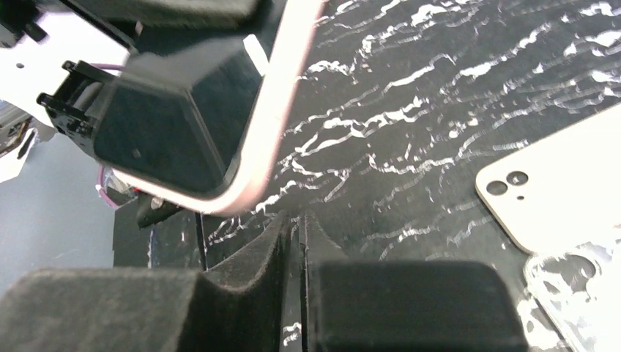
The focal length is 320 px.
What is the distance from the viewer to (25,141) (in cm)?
63.8

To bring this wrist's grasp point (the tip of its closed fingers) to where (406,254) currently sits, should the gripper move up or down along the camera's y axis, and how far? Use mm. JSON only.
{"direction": "down", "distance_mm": 45}

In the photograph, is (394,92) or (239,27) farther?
(394,92)

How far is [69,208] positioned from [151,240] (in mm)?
205

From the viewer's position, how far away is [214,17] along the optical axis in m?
0.101

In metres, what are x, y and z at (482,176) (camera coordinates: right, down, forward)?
(0.147, -0.003, 0.270)

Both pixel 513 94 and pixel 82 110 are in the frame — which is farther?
pixel 82 110

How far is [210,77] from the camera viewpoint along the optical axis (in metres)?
0.100

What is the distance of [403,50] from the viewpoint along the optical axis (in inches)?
15.07

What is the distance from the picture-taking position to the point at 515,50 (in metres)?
0.324

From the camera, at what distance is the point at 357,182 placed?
0.316m

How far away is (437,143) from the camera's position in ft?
0.999

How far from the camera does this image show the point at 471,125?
0.300 m

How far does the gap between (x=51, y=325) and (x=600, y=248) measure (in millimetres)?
293

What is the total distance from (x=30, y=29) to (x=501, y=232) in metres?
0.373

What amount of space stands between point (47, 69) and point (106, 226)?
0.679 ft

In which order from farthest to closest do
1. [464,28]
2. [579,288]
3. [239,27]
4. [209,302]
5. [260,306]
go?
[464,28], [579,288], [239,27], [260,306], [209,302]

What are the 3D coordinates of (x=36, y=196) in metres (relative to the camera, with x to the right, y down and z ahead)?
(-0.470, 0.029, 0.538)

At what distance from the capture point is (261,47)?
95 millimetres

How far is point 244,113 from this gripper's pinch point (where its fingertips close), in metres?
0.069

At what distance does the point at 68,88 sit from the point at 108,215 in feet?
0.613

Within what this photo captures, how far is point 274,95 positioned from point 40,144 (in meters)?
0.765

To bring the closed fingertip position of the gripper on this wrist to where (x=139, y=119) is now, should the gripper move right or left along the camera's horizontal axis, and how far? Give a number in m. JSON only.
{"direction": "left", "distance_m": 0.051}

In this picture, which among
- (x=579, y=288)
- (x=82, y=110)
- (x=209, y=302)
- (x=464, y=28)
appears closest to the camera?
(x=209, y=302)

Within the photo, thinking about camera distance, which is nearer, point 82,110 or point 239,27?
point 239,27

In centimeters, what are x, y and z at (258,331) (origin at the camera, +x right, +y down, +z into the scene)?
(-1.3, 3.7, 7.6)

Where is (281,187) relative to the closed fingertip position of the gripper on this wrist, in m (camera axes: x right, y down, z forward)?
(-0.024, -0.009, 0.199)
